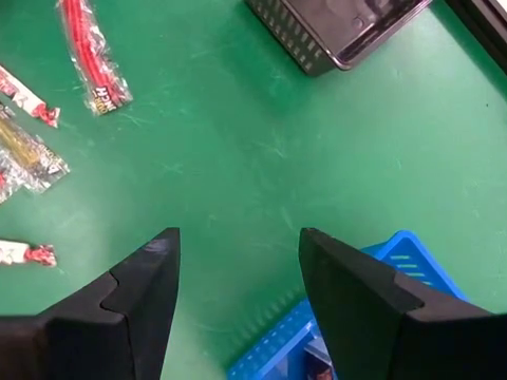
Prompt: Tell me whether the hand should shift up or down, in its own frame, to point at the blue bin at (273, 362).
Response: down

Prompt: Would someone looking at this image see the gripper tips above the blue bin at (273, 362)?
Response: yes

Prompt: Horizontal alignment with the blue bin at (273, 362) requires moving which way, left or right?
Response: right

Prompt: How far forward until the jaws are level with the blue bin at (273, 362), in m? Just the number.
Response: 0.046

